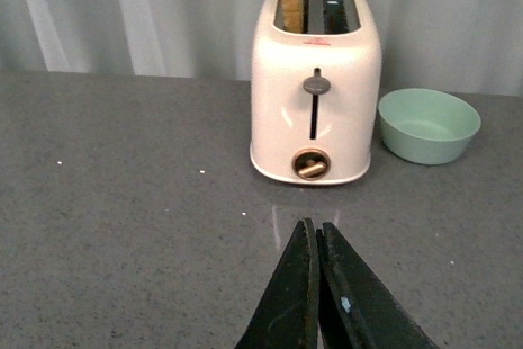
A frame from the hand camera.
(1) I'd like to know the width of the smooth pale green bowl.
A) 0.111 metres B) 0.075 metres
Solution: A)
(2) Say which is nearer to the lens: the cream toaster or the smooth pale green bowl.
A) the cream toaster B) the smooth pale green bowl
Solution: A)
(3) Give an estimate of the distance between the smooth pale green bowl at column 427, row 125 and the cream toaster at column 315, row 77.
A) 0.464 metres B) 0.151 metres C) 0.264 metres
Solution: C)
